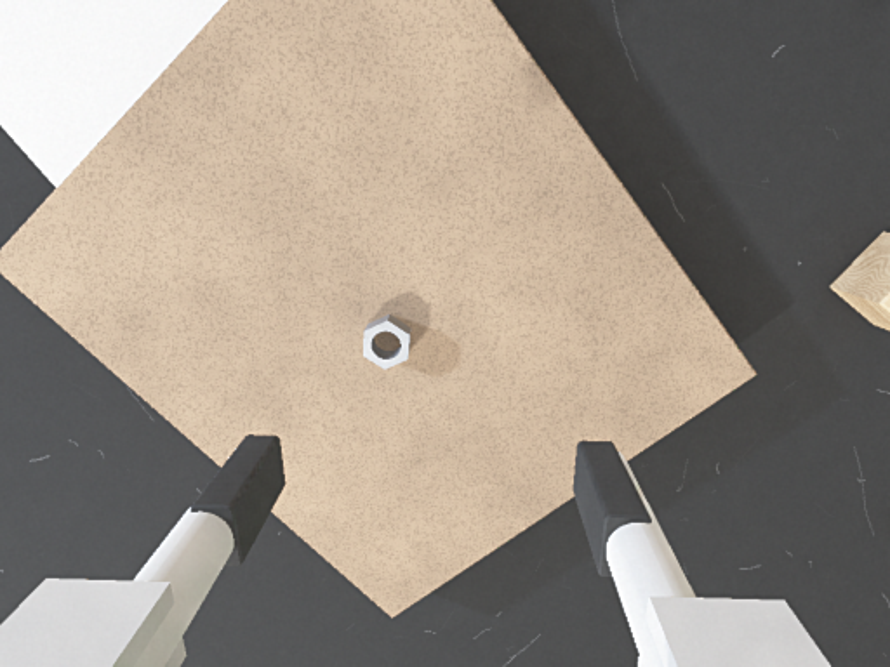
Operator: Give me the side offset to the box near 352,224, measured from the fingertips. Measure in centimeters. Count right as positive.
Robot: -3.8
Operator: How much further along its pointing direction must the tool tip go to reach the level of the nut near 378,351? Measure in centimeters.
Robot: 9.1
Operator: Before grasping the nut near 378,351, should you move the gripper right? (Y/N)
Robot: N
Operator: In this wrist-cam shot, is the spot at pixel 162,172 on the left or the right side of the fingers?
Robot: left
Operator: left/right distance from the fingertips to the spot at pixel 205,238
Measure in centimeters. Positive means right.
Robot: -9.9
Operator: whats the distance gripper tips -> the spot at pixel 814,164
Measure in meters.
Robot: 0.224
